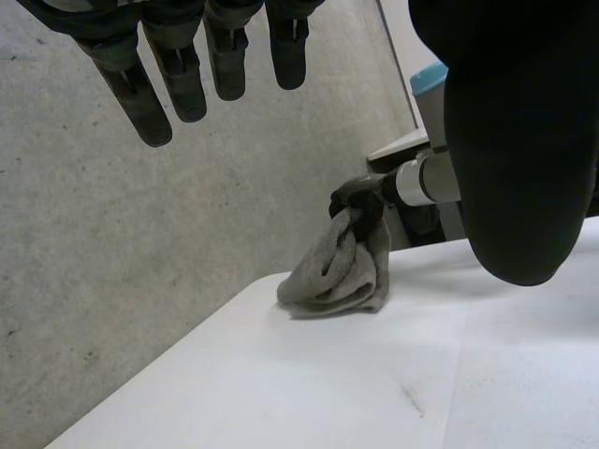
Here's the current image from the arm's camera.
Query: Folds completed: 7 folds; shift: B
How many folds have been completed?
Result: 7 folds
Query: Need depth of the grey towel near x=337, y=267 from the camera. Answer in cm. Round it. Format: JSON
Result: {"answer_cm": 56}
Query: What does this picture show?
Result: Black robot fingers frame a view of a white tabletop, where another dark robot hand is gripping a crumpled grey cloth.
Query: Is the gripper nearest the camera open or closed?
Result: Open
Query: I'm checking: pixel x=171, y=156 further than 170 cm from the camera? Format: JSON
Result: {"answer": false}
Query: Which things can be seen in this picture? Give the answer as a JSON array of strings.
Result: ["black robot fingers", "grey towel", "white tabletop", "grey concrete-like surface", "second robot hand"]
